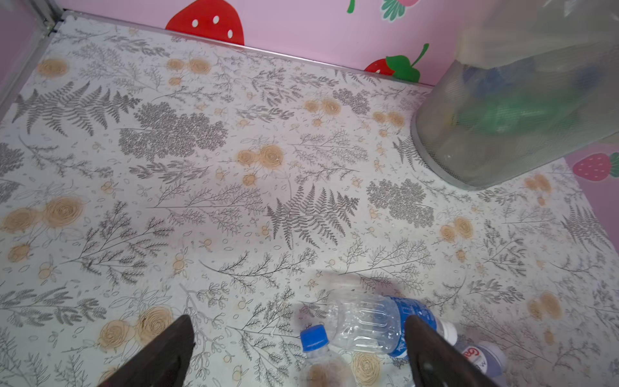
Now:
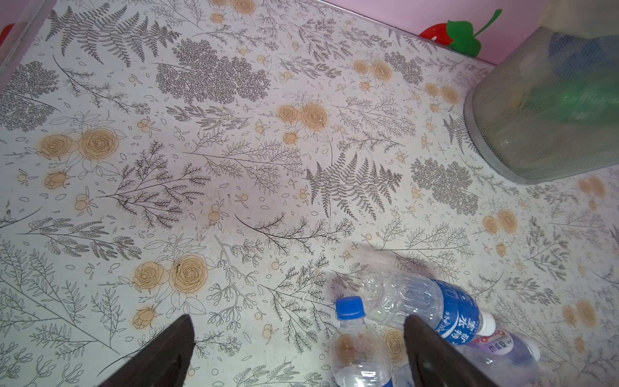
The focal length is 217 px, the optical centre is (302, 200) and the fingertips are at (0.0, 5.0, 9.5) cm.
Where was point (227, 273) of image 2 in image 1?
[194, 320]
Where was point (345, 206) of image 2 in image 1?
[306, 236]
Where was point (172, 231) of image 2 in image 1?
[137, 285]
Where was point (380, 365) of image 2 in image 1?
out of view
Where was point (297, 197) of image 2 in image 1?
[259, 234]
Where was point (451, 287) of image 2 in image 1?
[409, 304]
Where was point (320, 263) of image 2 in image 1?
[286, 295]
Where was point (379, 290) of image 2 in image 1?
[338, 316]
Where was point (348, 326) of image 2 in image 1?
[316, 356]
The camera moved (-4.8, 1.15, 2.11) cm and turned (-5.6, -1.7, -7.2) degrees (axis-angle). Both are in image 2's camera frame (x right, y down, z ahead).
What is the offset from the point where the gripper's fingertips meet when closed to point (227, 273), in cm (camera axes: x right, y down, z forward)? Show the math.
Same point in image 1: (194, 320)
Lens distortion: small
Corrected for the turn = (194, 320) rotated by (5.6, 1.7, 7.2) degrees = (194, 279)
Parallax in x = 194 - 227 = -33 px
Pixels from centre = 194 - 302 = -108 px
Depth = (focal length · move right - pixels from centre · move ahead) / parallax = (217 · (-4.8) - (-108) · 2.11) / (-33) = (-1041.6 - (-227.88)) / (-33) = -813.72 / (-33) = 24.7 cm
Right of the camera ≈ -8.5 cm
Down from the camera ≈ 7.7 cm
From the fingertips = (right, down, depth) - fingertips = (-8.5, 7.7, 24.7) - (0.0, 5.0, 9.5) = (-8.5, 2.7, 15.2) cm
Between the fingers? no
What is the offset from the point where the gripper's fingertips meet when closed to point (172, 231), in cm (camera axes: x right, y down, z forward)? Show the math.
Same point in image 1: (137, 285)
Lens distortion: small
Corrected for the turn = (137, 285) rotated by (5.6, 1.7, 7.2) degrees = (144, 240)
Parallax in x = 144 - 172 = -28 px
Pixels from centre = 144 - 302 = -158 px
Depth = (focal length · move right - pixels from centre · move ahead) / parallax = (217 · (-4.8) - (-158) · 2.11) / (-28) = (-1041.6 - (-333.38)) / (-28) = -708.22 / (-28) = 25.3 cm
Right of the camera ≈ -15.2 cm
Down from the camera ≈ 3.3 cm
From the fingertips = (right, down, depth) - fingertips = (-15.2, 3.3, 25.3) - (0.0, 5.0, 9.5) = (-15.2, -1.7, 15.8) cm
Between the fingers? no
